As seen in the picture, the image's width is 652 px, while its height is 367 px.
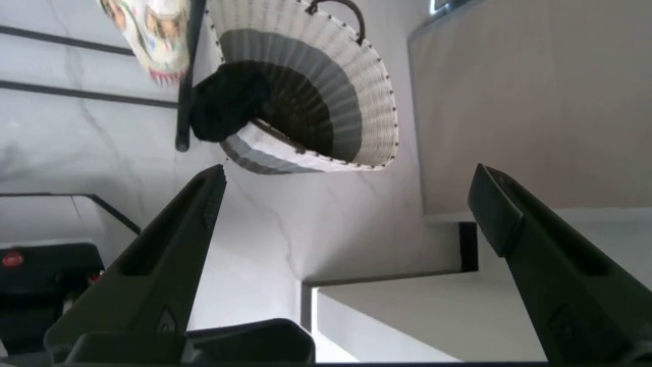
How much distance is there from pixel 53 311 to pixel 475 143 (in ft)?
4.203

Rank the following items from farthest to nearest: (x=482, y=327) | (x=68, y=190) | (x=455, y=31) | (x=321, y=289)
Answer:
(x=455, y=31) → (x=321, y=289) → (x=68, y=190) → (x=482, y=327)

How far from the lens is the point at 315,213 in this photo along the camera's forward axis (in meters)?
1.166

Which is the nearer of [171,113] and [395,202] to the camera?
[171,113]

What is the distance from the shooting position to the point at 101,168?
894mm

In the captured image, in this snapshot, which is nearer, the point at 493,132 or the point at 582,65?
the point at 582,65

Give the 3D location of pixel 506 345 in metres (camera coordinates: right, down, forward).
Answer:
(0.342, 0.304, 0.608)

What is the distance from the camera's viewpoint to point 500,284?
115.3 centimetres

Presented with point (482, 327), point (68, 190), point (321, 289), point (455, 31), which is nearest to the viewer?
point (482, 327)

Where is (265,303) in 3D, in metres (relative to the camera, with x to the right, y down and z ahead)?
(-0.189, 0.389, 1.061)

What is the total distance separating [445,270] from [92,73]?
4.719 feet

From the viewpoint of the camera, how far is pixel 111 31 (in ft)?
3.026

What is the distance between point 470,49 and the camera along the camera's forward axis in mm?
1198

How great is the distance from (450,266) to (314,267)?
649mm

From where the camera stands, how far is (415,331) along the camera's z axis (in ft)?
2.195

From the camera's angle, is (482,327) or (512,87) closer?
(482,327)

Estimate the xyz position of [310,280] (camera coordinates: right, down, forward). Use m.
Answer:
(-0.047, 0.339, 1.138)

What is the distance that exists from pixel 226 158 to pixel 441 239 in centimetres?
95.0

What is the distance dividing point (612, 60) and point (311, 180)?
0.924 meters

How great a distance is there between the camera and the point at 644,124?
0.817 metres

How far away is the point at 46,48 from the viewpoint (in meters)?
0.855

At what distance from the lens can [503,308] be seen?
0.843m

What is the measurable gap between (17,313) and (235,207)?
0.550 meters
